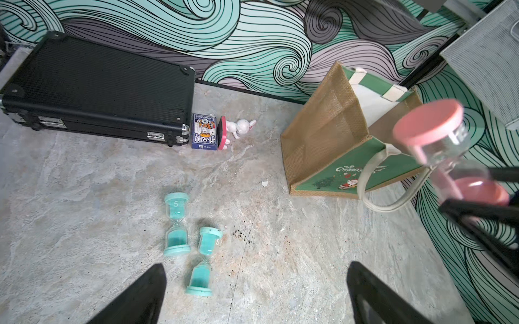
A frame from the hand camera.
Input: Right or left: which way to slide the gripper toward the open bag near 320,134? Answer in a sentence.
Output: The lateral correction needed for the open bag near 320,134 is to the right.
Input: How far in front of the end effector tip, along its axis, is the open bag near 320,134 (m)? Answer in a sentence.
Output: Along the gripper's pointing direction, the open bag near 320,134 lies ahead of the fingertips by 0.315 m.
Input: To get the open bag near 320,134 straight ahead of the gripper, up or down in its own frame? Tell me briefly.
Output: Go down.
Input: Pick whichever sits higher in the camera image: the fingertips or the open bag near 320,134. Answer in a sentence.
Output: In the camera image, the open bag near 320,134 appears higher than the fingertips.
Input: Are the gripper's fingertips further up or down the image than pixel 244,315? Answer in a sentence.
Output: In the image, the gripper's fingertips appear further up.
